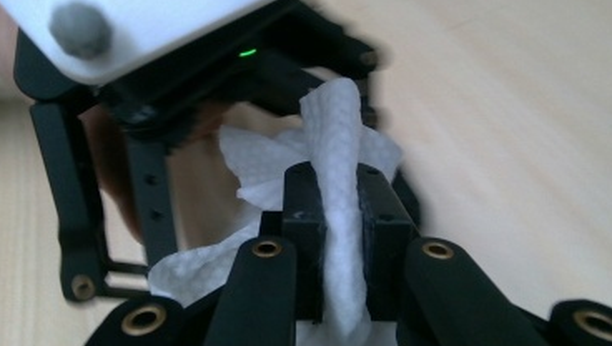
Depth reading at pixel (220, 263) in inches?
3.9
Report the depth value at pixel (574, 248). In inches, please.
5.6
Depth order question: does pixel (142, 130) come after pixel (501, 57) going away from the camera?
No.
